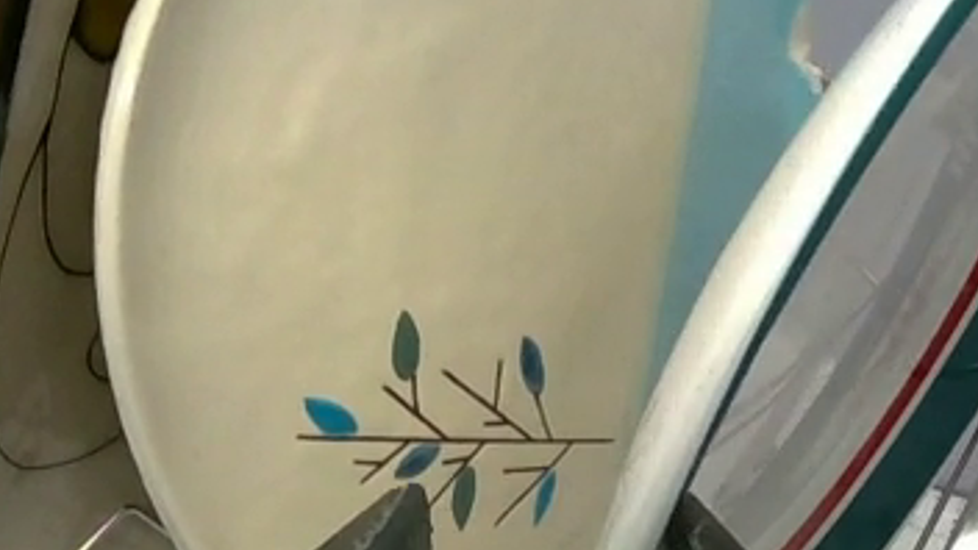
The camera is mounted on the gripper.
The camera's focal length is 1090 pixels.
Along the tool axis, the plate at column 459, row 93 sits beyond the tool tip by 9.5 centimeters.
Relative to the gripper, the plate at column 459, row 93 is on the left.
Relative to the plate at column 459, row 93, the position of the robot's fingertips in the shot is lower.
